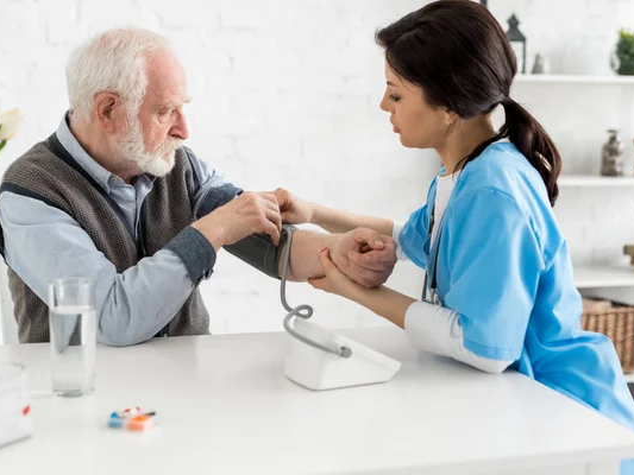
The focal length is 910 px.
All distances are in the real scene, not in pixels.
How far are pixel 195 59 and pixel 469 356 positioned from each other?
2.15 meters

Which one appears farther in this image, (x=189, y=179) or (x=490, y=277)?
(x=189, y=179)

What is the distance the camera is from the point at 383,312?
157cm

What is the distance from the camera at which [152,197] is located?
198cm

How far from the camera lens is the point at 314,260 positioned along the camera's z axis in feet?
6.26

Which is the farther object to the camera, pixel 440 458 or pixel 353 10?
pixel 353 10

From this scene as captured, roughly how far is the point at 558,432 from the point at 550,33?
9.13 ft

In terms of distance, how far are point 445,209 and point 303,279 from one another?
18.5 inches

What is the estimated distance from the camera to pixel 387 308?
5.10 ft

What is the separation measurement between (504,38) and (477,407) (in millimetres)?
638

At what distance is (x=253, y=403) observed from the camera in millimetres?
1288

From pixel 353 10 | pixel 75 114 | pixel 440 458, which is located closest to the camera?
pixel 440 458

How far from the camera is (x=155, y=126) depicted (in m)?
1.89

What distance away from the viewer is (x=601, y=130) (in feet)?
12.5

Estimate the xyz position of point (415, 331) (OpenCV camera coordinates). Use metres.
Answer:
(0.16, 0.16, 1.49)

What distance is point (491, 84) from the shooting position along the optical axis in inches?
60.8

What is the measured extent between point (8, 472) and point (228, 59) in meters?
2.49

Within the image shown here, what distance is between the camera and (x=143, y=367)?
1474 mm

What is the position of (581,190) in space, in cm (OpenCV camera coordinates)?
(111, -20, 381)

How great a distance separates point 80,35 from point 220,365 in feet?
6.75

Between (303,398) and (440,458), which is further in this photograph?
(303,398)

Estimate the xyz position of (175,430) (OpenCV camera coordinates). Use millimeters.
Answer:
(-182, 249, 1169)

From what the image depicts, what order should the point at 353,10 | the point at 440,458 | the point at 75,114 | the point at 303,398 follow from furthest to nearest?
the point at 353,10, the point at 75,114, the point at 303,398, the point at 440,458
